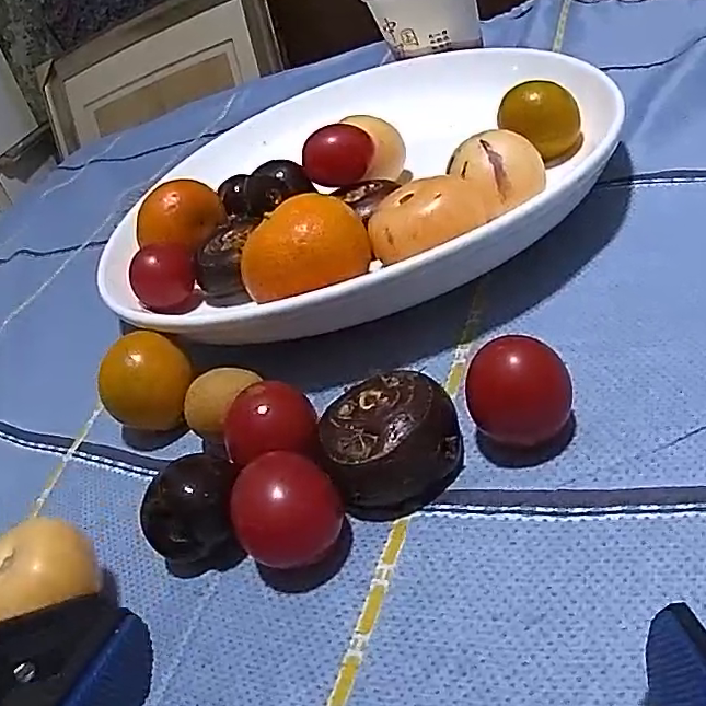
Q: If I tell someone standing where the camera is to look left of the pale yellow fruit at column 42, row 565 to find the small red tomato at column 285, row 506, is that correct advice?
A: No.
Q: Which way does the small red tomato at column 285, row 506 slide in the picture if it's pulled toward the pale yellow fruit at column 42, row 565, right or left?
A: Left.
